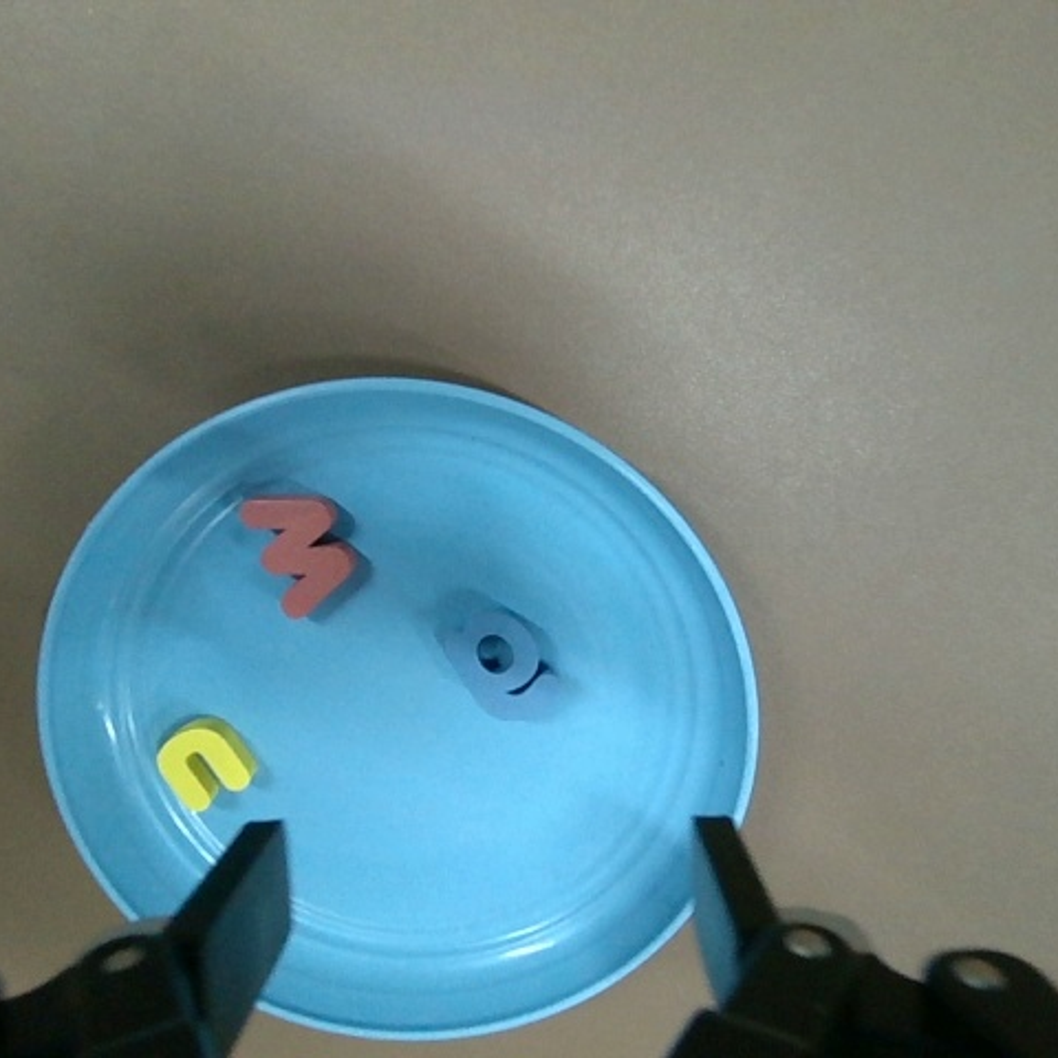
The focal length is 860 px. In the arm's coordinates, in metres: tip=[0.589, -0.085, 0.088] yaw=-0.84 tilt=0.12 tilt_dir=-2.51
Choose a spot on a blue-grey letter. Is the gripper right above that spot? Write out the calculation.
Blue-grey letter: pixel (492, 657)
Where the gripper would land: (509, 672)
Error right in the picture ≈ -0.005 m
Error up in the picture ≈ 0.003 m
Picture right, in the arm's axes = (cos(yaw), sin(yaw)) = (cos(-0.84), sin(-0.84)) = (0.667, -0.745)
Picture up, in the arm's axes = (-sin(yaw), cos(yaw)) = (0.745, 0.667)
Move = error right × picture right + error up × picture up = -0.005 × (0.667, -0.745) + 0.003 × (0.745, 0.667) = (-0.001, 0.006) m
Target = tip + move = (0.589, -0.085) + (-0.001, 0.006) = (0.588, -0.079) m
Length of the move = √((-0.001)² + 0.006²) = 0.006 m
Lined up (within 0.02 m)? 0.006 < 0.02, so yes
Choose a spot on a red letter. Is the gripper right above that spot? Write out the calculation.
Red letter: pixel (298, 556)
Where the gripper would land: (509, 672)
Error right in the picture ≈ -0.058 m
Error up in the picture ≈ 0.036 m
Picture right, in the arm's axes = (cos(yaw), sin(yaw)) = (cos(-0.84), sin(-0.84)) = (0.667, -0.745)
Picture up, in the arm's axes = (-sin(yaw), cos(yaw)) = (0.745, 0.667)
Move = error right × picture right + error up × picture up = -0.058 × (0.667, -0.745) + 0.036 × (0.745, 0.667) = (-0.012, 0.067) m
Target = tip + move = (0.589, -0.085) + (-0.012, 0.067) = (0.577, -0.018) m
Length of the move = √((-0.012)² + 0.067²) = 0.068 m
Lined up (within 0.02 m)? 0.068 ≥ 0.02, so no
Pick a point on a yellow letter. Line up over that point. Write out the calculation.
Yellow letter: pixel (206, 763)
Where the gripper would land: (509, 672)
Error right in the picture ≈ -0.092 m
Error up in the picture ≈ -0.029 m
Picture right, in the arm's axes = (cos(yaw), sin(yaw)) = (cos(-0.84), sin(-0.84)) = (0.667, -0.745)
Picture up, in the arm's axes = (-sin(yaw), cos(yaw)) = (0.745, 0.667)
Move = error right × picture right + error up × picture up = -0.092 × (0.667, -0.745) + (-0.029) × (0.745, 0.667) = (-0.083, 0.049) m
Target = tip + move = (0.589, -0.085) + (-0.083, 0.049) = (0.506, -0.036) m
Length of the move = √((-0.083)² + 0.049²) = 0.096 m
Lined up before the move (within 0.02 m)? 0.096 ≥ 0.02, so no
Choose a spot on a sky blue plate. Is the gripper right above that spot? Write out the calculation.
Sky blue plate: pixel (609, 552)
Where the gripper would land: (509, 672)
Error right in the picture ≈ 0.028 m
Error up in the picture ≈ 0.036 m
Picture right, in the arm's axes = (cos(yaw), sin(yaw)) = (cos(-0.84), sin(-0.84)) = (0.667, -0.745)
Picture up, in the arm's axes = (-sin(yaw), cos(yaw)) = (0.745, 0.667)
Move = error right × picture right + error up × picture up = 0.028 × (0.667, -0.745) + 0.036 × (0.745, 0.667) = (0.045, 0.003) m
Target = tip + move = (0.589, -0.085) + (0.045, 0.003) = (0.634, -0.082) m
Length of the move = √(0.045² + 0.003²) = 0.045 m
Lined up (within 0.02 m)? 0.045 ≥ 0.02, so no
